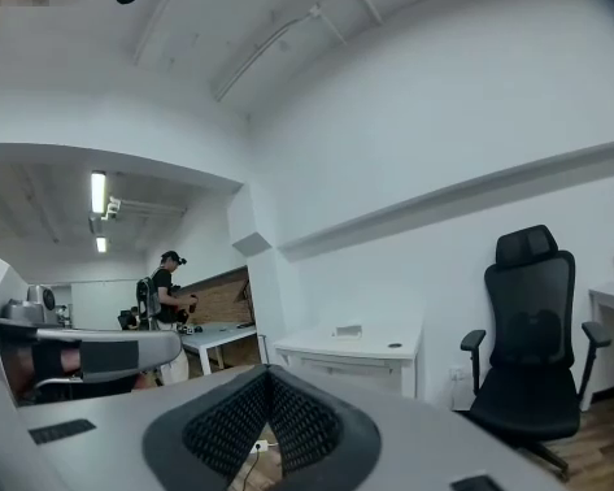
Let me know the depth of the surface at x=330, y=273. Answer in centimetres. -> 158.5 centimetres
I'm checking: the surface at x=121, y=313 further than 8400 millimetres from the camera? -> Nope
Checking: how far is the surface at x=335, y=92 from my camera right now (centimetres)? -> 144.0 centimetres
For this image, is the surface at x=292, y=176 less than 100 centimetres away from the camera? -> Nope
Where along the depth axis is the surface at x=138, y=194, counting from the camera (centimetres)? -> 263.7 centimetres
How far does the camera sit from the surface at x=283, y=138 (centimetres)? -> 173.2 centimetres
